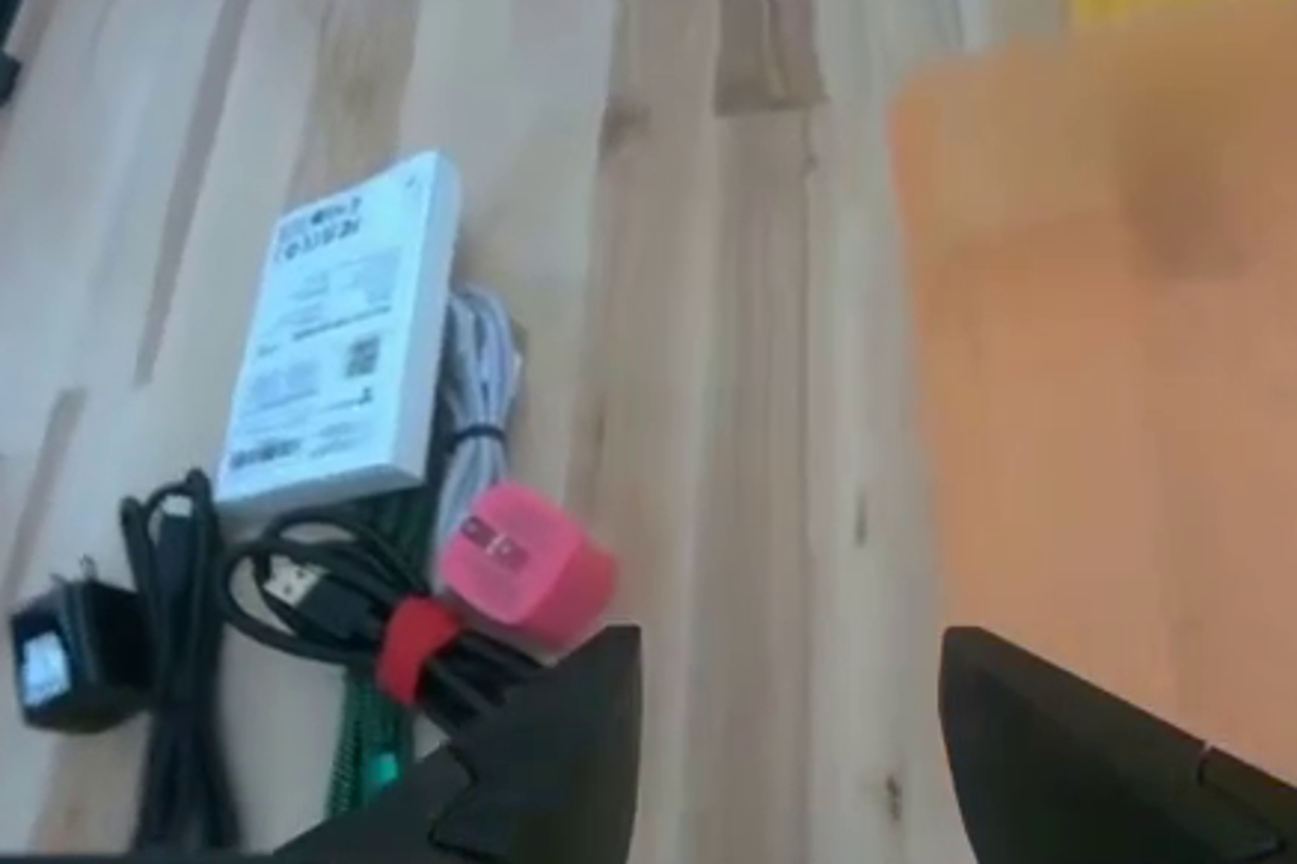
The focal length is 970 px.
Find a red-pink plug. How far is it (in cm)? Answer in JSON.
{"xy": [520, 574], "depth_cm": 26.2}
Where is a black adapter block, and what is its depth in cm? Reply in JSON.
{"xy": [57, 660], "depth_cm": 29.6}
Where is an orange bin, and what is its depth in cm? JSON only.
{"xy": [1295, 402], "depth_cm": 26.7}
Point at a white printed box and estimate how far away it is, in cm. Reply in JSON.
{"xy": [345, 331], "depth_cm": 31.6}
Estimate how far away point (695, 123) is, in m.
0.35
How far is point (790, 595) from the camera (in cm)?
28.3
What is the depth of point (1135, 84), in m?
0.31
